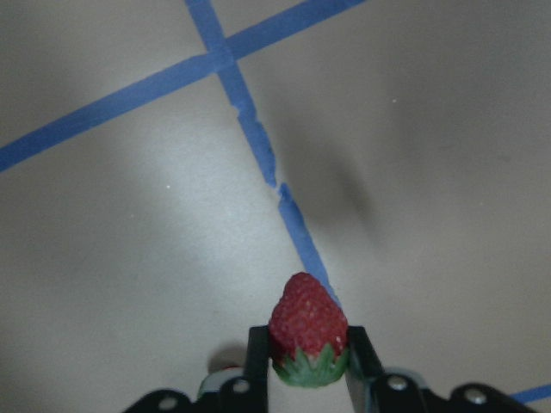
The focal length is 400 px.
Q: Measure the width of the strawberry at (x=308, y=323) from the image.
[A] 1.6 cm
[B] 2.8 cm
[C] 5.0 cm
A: B
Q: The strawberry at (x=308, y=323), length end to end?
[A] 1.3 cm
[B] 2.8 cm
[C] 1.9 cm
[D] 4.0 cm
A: D
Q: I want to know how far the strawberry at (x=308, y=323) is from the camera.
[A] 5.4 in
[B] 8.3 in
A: A
